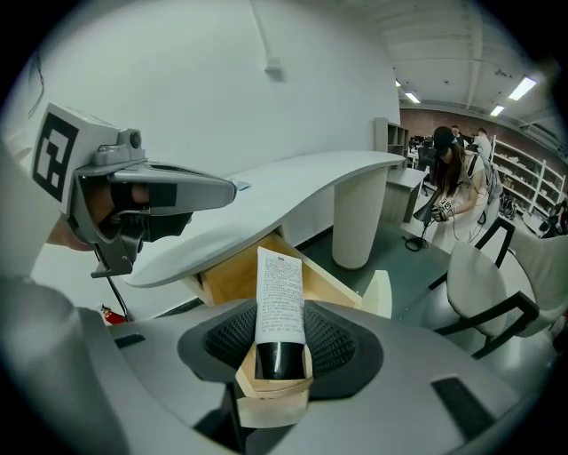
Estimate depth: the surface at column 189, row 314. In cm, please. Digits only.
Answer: 6.8
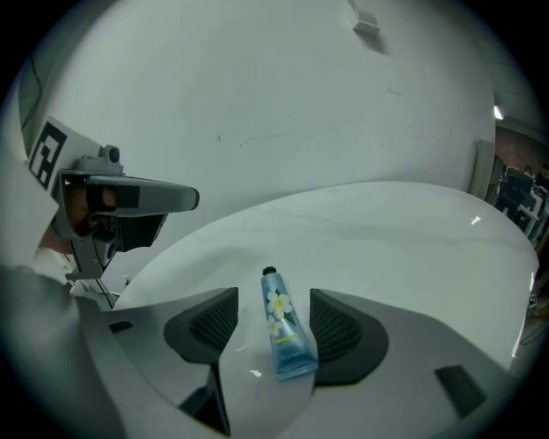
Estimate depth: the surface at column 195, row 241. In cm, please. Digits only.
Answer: 29.8
